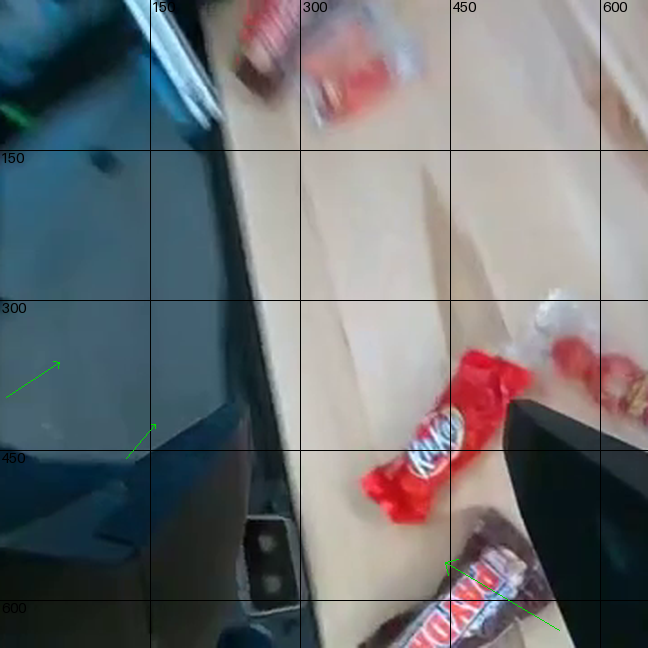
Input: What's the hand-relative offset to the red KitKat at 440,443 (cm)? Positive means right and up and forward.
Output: +3.6, -8.3, +12.8
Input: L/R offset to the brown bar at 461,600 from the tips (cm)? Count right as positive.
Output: +4.1
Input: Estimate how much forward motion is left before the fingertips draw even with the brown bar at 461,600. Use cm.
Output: 8.6
